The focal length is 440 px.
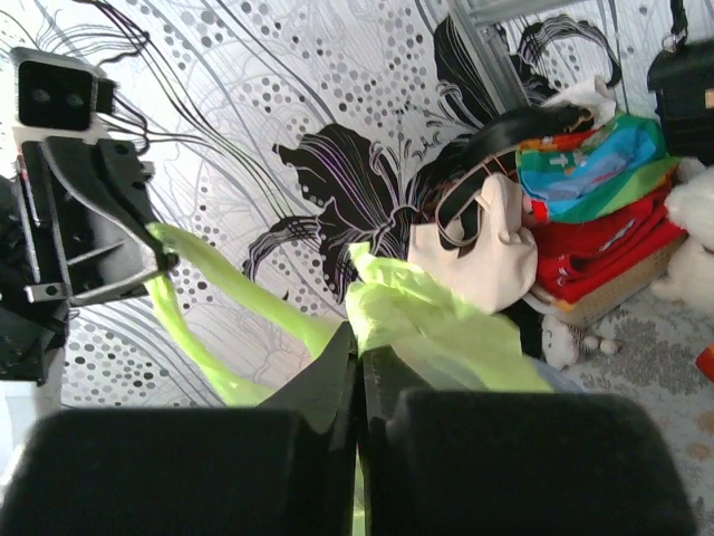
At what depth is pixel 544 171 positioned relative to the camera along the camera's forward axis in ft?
2.193

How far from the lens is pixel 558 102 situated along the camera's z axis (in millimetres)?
718

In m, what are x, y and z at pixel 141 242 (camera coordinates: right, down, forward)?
(-0.119, -0.017, 0.236)

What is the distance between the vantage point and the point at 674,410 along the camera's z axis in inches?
21.02

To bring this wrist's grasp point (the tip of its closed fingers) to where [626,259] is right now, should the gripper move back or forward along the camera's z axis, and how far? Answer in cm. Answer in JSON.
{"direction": "forward", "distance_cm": 42.9}

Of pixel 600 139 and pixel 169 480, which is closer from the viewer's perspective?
pixel 169 480

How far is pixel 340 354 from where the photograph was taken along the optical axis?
0.108 m

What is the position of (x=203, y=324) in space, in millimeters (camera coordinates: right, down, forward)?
(-287, 92, 800)

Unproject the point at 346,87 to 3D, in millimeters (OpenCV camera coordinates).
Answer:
(-21, -322, 747)

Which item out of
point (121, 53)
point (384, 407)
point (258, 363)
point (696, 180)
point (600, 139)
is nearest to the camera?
point (384, 407)

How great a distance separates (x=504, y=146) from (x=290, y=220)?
0.390m

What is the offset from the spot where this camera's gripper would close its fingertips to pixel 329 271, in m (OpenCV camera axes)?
(-0.057, -0.023, 0.714)

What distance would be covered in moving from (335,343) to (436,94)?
80.0 cm

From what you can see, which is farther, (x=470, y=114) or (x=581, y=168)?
(x=470, y=114)

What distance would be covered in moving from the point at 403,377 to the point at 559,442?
6.2 centimetres

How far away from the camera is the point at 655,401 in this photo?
554mm

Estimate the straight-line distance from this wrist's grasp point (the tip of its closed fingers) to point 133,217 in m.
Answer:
0.165

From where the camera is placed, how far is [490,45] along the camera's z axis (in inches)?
30.60

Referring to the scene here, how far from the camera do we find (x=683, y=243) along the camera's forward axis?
574 mm

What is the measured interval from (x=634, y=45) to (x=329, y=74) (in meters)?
0.448

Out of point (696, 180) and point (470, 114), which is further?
point (470, 114)

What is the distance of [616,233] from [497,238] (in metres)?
0.163

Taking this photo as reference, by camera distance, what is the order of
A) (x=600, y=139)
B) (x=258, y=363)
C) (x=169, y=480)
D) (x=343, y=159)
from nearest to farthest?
1. (x=169, y=480)
2. (x=600, y=139)
3. (x=343, y=159)
4. (x=258, y=363)

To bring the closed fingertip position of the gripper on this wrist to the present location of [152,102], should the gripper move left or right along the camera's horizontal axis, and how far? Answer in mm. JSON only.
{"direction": "left", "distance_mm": 310}

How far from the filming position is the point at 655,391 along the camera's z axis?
563mm

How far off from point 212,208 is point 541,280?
0.541 m

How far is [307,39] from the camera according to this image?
2.281 feet
